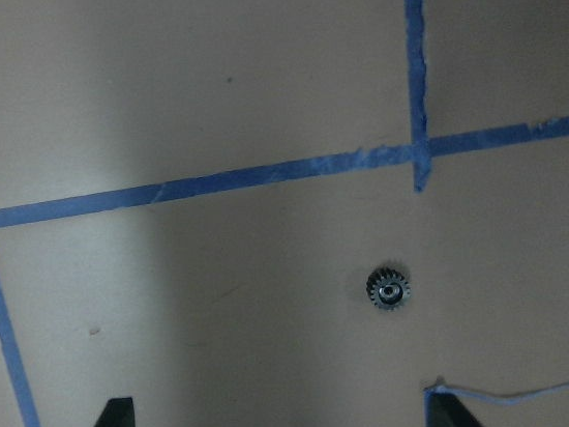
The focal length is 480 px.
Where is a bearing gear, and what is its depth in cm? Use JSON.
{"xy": [388, 288], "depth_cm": 26.6}
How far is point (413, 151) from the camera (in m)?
0.250
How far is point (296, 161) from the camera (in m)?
0.252
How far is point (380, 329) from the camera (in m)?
0.275
